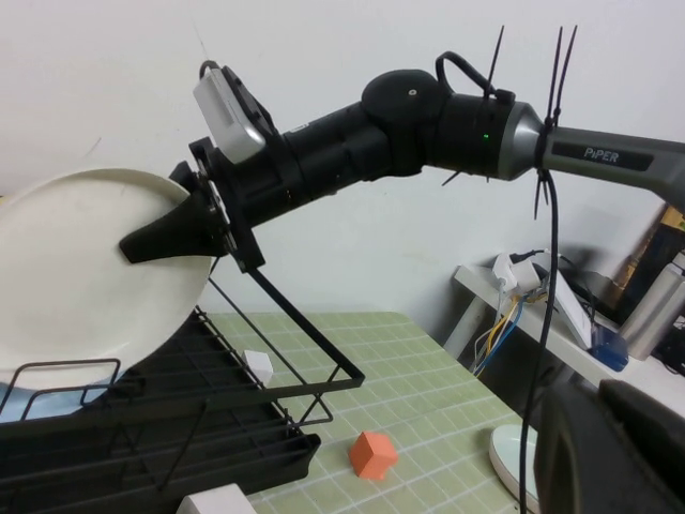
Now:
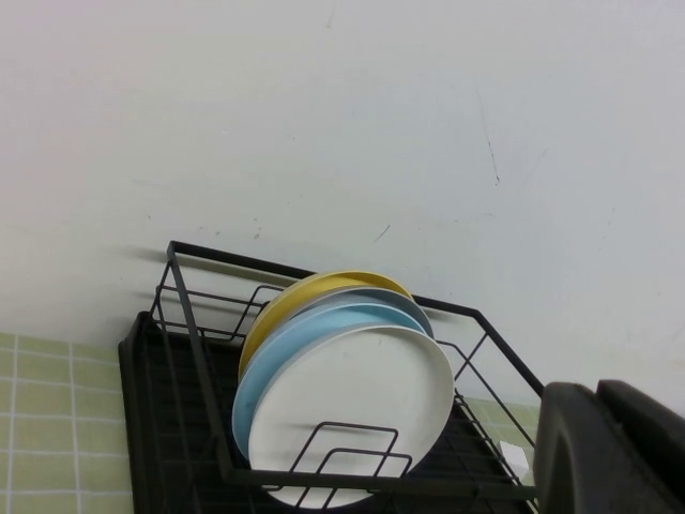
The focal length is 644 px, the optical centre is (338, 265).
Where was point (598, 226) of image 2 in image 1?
hidden
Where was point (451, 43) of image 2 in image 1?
out of view
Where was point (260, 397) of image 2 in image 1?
out of view
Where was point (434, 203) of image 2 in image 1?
[145, 111]
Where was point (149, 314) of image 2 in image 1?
out of view
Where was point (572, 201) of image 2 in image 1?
[290, 106]
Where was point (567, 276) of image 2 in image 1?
hidden
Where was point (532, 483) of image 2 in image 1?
[276, 385]
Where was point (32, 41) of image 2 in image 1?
out of view
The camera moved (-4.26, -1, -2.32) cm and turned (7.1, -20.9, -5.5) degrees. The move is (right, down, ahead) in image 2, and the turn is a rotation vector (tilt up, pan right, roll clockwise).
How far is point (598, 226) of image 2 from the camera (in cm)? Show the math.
Same point in image 1: hidden, so can't triangulate
Depth ≈ 86.9 cm
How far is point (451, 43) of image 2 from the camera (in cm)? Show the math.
Same point in image 1: out of view, so can't triangulate
Depth ≈ 65.7 cm
